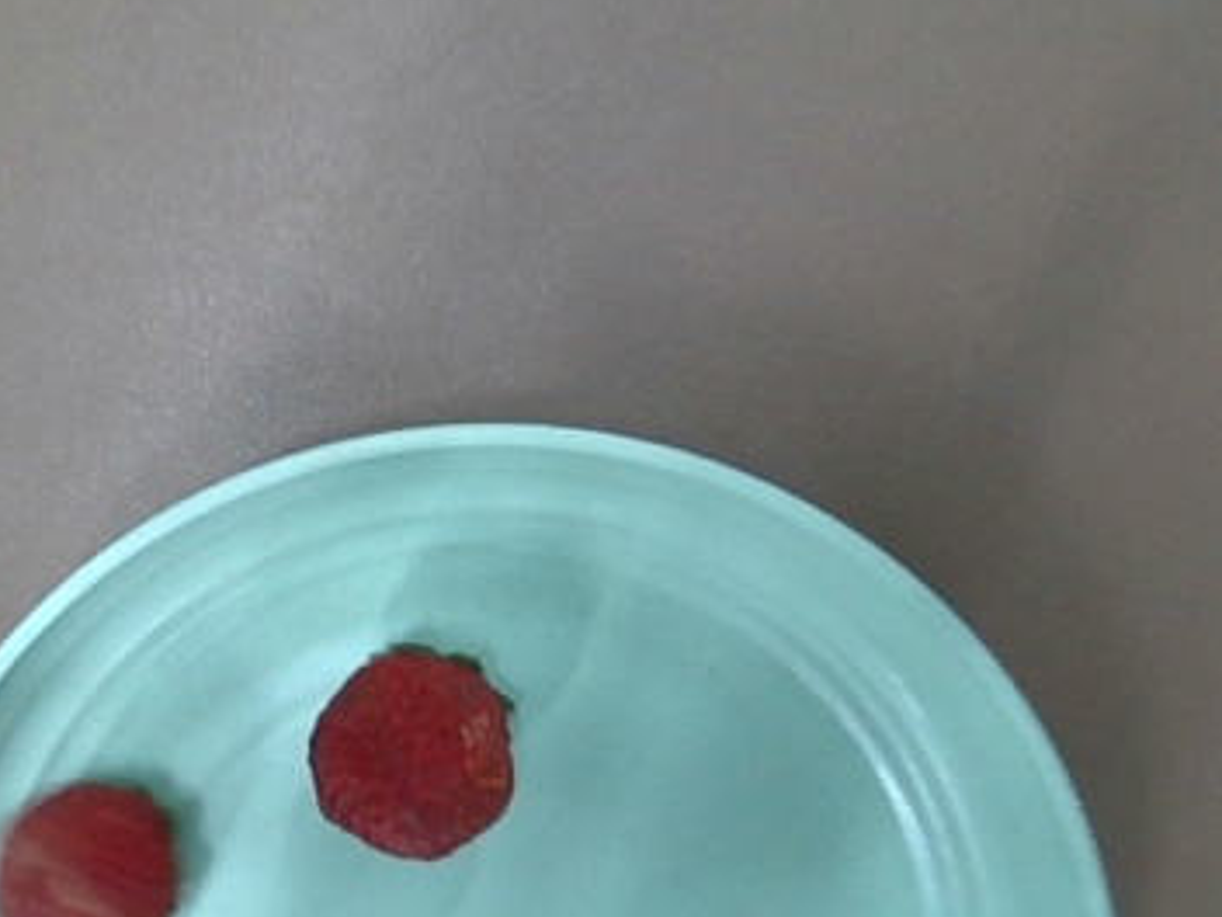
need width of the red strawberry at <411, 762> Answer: 3.0 centimetres
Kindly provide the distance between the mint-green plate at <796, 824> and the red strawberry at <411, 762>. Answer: 7.0 centimetres
